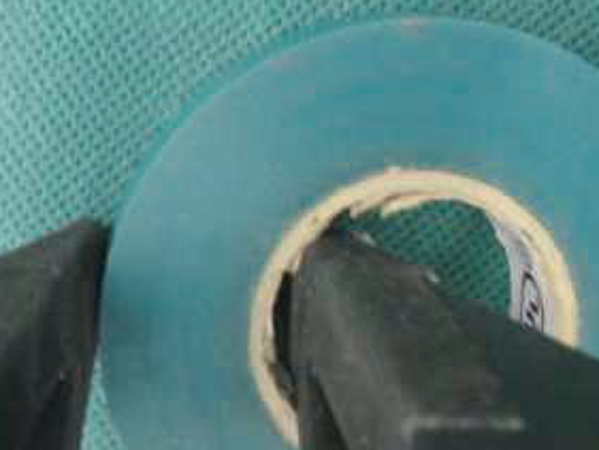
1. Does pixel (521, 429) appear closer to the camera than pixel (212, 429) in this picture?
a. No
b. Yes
b
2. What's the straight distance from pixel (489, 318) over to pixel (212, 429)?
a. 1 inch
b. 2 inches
b
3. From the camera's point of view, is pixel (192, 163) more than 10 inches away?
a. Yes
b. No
b
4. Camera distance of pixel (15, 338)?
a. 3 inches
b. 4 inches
b
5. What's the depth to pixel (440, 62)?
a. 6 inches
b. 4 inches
a
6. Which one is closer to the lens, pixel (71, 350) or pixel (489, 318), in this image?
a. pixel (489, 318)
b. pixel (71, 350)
a
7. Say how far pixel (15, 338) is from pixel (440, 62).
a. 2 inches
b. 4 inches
a
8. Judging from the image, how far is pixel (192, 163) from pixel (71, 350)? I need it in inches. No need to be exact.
1 inch
